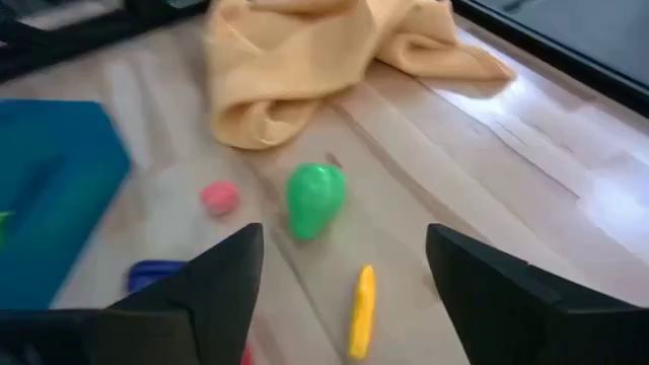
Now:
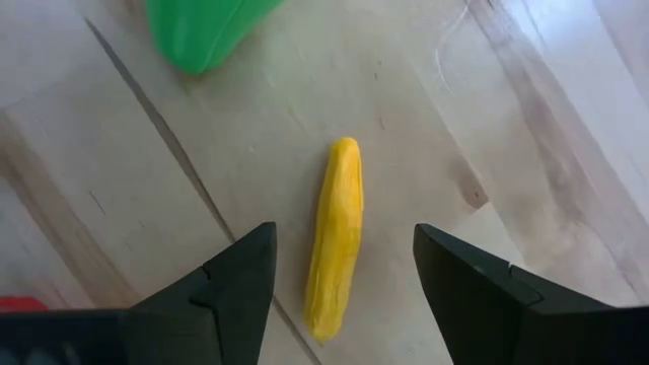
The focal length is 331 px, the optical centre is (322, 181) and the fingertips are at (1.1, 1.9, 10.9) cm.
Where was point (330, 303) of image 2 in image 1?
[358, 336]
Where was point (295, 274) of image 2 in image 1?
[343, 328]
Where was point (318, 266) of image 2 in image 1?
[352, 319]
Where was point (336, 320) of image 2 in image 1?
[363, 347]
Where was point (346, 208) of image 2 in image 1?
[365, 290]
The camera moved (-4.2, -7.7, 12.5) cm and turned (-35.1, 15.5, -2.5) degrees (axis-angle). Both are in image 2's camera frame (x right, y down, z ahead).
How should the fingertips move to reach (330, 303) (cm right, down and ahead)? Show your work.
Same point in image 1: (358, 336)
Lens distortion: small
With the camera's turn undone = (358, 336) rotated by (35.1, -15.5, 2.5) degrees = (264, 121)
Parallax in y = 121 - 303 = -182 px
Pixels from centre = 121 - 181 = -60 px
Depth = (focal length * move down - pixels from centre * move ahead) / parallax = (331 * (-7.7) - (-60) * 12.5) / (-182) = (-2548.7 - (-750)) / (-182) = -1798.7 / (-182) = 9.9 cm
Right of the camera = (x - centre x) * depth / focal length = (330 - 322) * 9.9 / 331 = 0.2 cm
Down from the camera = (y - centre y) * depth / focal length = (303 - 181) * 9.9 / 331 = 3.6 cm
Offset = (right, down, depth) - fingertips = (0.2, 3.6, 9.9) - (1.1, 1.9, 10.9) = (-0.9, 1.7, -1.0) cm
Between the fingers? maybe
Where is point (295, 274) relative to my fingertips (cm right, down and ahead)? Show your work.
Same point in image 1: (343, 328)
Lens distortion: small
With the camera's turn undone = (343, 328) rotated by (35.1, -15.5, 2.5) degrees = (250, 114)
Parallax in y = 114 - 274 = -160 px
Pixels from centre = 114 - 181 = -67 px
Depth = (focal length * move down - pixels from centre * move ahead) / parallax = (331 * (-7.7) - (-67) * 12.5) / (-160) = (-2548.7 - (-837.5)) / (-160) = -1711.2 / (-160) = 10.7 cm
Right of the camera = (x - centre x) * depth / focal length = (295 - 322) * 10.7 / 331 = -0.9 cm
Down from the camera = (y - centre y) * depth / focal length = (274 - 181) * 10.7 / 331 = 3.0 cm
Offset = (right, down, depth) - fingertips = (-0.9, 3.0, 10.7) - (1.1, 1.9, 10.9) = (-2.0, 1.1, -0.2) cm
Between the fingers? maybe
